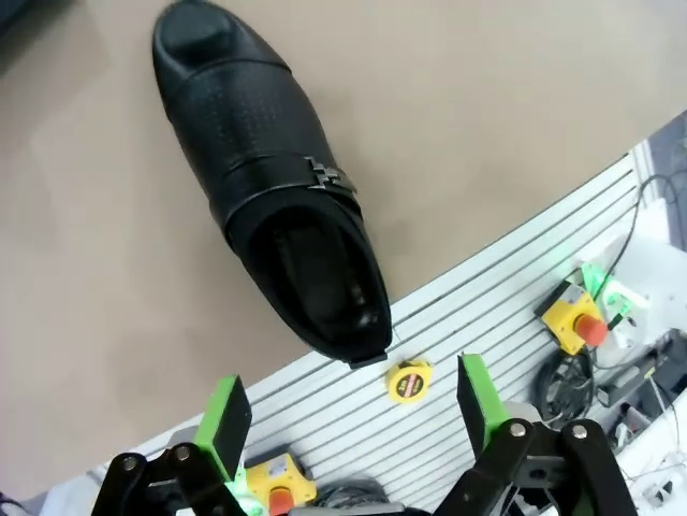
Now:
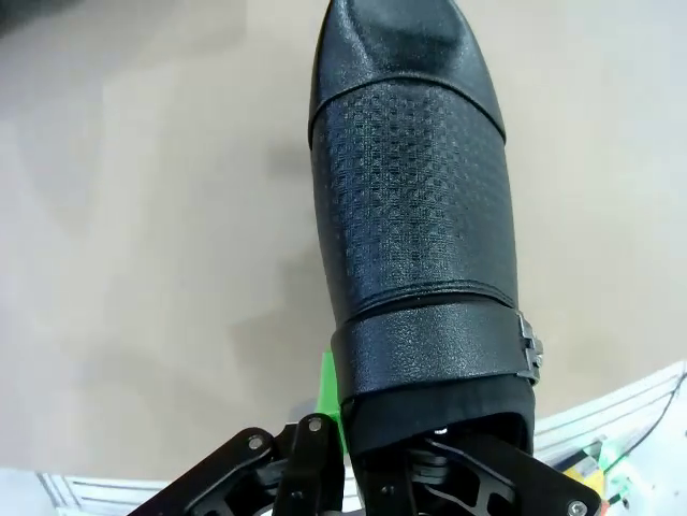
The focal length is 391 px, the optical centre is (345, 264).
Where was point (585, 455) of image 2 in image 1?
[568, 284]
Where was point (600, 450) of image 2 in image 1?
[583, 276]
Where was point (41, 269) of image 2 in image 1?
[40, 294]
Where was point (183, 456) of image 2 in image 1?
[196, 389]
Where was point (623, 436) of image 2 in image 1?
[600, 257]
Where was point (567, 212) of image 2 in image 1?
[412, 74]
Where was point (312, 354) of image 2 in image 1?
hidden
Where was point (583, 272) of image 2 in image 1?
[451, 117]
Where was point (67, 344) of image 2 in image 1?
[80, 340]
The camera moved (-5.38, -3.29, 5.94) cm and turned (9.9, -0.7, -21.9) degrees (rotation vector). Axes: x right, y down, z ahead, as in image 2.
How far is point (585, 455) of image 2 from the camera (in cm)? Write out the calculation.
Match in image 1: (568, 284)
Lens distortion: too large to triangulate
Estimated depth ≈ 43.7 cm
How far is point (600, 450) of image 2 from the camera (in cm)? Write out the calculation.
Match in image 1: (583, 276)
Lens distortion: too large to triangulate
Estimated depth ≈ 44.6 cm
